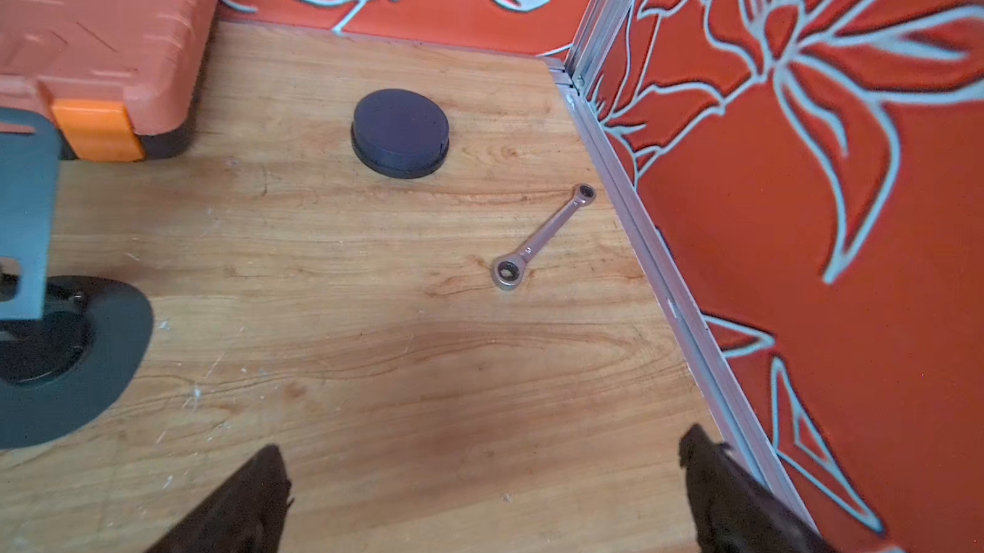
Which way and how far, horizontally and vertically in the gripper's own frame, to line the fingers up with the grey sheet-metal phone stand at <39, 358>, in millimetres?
left: 220 millimetres, down: 55 millimetres
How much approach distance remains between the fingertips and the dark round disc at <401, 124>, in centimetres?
28.3 centimetres
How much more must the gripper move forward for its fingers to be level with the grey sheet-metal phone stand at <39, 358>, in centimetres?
9.1 centimetres
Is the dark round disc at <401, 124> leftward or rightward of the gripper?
left
